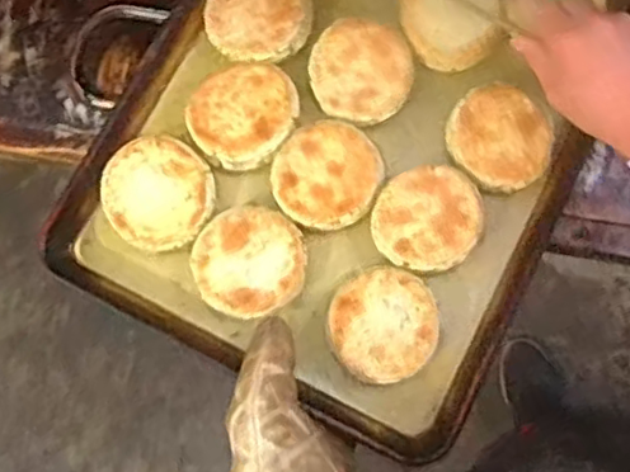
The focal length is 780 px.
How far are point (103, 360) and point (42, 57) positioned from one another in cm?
98.6

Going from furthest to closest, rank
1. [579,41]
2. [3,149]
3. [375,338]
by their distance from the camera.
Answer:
[3,149], [375,338], [579,41]

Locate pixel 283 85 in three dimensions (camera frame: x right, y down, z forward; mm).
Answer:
(-28, -141, 722)

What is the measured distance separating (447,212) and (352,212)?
0.086m

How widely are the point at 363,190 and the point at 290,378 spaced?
0.177 metres

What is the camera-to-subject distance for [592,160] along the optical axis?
0.729m

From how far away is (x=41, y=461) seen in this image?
1658 millimetres

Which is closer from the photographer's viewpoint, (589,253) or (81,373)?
(589,253)

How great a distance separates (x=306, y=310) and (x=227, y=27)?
0.278 meters

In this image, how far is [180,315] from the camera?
740mm

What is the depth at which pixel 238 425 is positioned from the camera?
623mm

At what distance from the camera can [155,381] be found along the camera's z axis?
1.640m

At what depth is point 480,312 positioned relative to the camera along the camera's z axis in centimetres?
72.0

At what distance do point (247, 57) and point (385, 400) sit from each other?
0.346m

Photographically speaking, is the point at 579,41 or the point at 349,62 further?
the point at 349,62

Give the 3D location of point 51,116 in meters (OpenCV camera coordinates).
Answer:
(-0.258, -0.120, 0.783)

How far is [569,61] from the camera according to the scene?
573 millimetres

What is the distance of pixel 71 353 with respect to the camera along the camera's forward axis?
1.668m

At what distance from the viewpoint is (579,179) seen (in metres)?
0.727

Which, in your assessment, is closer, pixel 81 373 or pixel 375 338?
pixel 375 338

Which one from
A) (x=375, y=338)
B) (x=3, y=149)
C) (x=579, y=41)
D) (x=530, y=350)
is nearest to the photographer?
(x=579, y=41)

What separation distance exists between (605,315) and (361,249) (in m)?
0.984

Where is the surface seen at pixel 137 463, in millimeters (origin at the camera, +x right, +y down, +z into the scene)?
(-347, 447, 1633)
